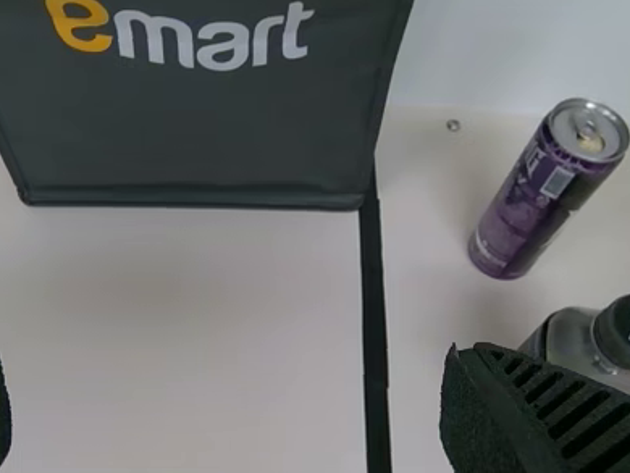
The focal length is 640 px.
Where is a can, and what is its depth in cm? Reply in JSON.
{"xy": [580, 144], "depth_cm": 41.0}
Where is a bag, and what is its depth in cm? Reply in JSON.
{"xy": [149, 68], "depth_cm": 38.6}
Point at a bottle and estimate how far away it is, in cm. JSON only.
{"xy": [616, 346], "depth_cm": 33.5}
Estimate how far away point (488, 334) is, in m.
0.513
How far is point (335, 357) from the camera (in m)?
0.494
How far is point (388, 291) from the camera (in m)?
0.524
